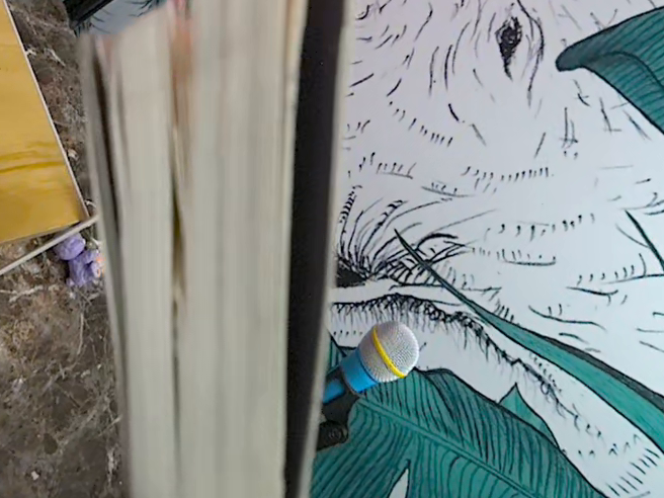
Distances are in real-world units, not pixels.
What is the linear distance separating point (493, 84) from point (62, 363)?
0.54 m

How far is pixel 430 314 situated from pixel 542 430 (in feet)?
0.53

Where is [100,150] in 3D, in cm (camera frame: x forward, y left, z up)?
(6.3, 2.3, 0.9)

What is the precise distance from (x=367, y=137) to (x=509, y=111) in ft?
0.53

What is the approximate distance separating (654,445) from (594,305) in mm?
144

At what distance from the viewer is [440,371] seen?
0.87m

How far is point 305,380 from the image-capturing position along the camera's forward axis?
0.219 ft

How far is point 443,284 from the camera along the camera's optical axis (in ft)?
2.79

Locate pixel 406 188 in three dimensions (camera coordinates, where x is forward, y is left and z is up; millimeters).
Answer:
(844, -82, 73)

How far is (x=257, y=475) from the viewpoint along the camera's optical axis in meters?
0.07

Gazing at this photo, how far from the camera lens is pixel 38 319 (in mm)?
621

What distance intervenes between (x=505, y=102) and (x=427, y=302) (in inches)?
9.28

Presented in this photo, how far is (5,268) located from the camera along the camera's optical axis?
1.907 feet

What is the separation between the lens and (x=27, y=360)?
1.941ft

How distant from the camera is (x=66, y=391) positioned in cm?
62.4

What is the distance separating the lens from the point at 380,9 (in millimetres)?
816

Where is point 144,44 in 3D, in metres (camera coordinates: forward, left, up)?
(0.060, 0.018, 0.018)
